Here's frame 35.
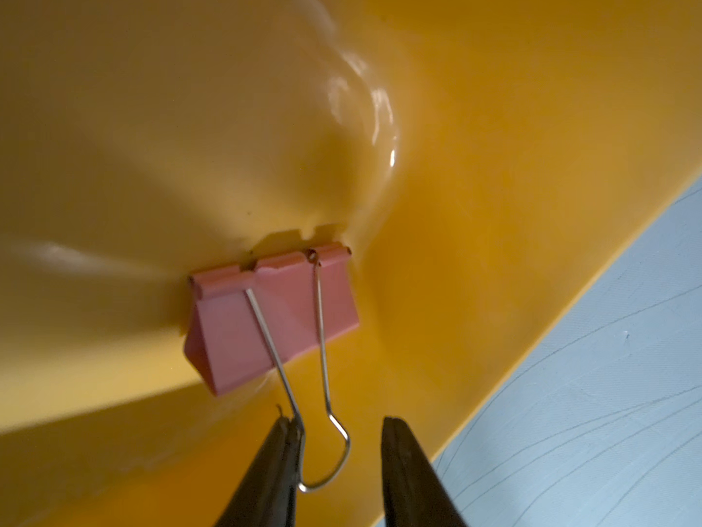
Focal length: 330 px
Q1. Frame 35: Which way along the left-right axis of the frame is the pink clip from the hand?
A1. left

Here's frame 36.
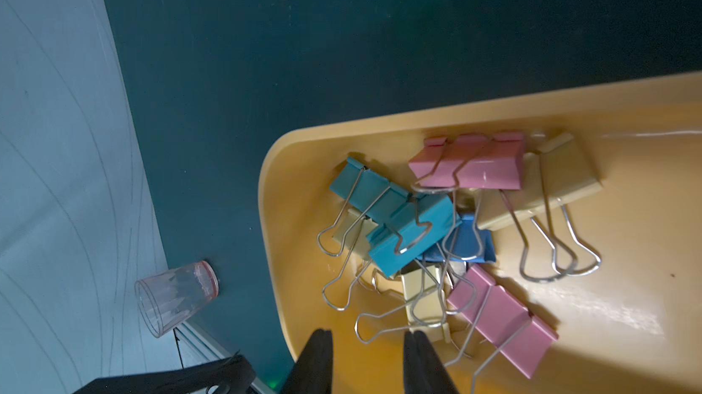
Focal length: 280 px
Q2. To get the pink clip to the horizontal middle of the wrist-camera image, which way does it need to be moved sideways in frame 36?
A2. left

